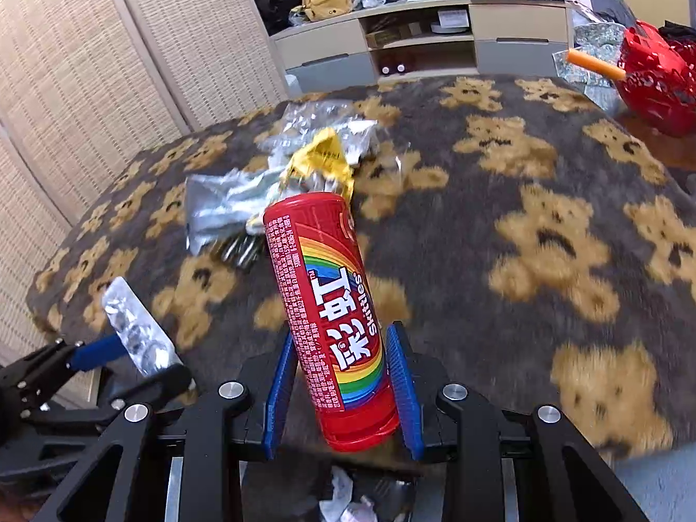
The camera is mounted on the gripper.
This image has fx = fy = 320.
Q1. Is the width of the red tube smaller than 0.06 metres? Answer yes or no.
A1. Yes

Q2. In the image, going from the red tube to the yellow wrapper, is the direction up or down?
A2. Up

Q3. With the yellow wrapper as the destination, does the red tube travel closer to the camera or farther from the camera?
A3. Farther

